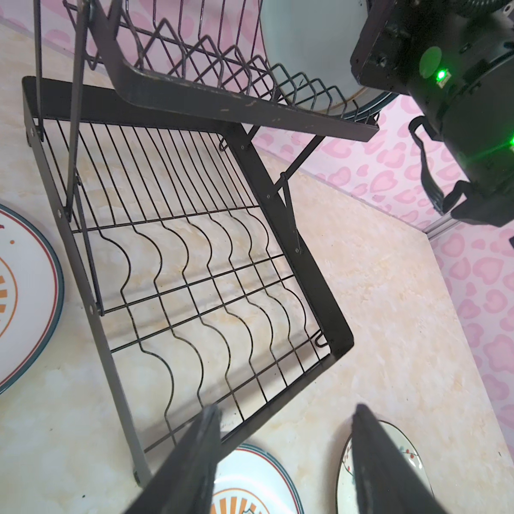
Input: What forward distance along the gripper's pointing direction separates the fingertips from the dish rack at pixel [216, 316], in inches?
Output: 9
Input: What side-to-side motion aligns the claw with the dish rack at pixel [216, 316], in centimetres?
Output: left: 9
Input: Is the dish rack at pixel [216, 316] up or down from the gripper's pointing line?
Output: down
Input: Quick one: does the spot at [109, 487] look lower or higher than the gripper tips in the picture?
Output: lower
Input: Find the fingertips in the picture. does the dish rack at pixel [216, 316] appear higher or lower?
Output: higher
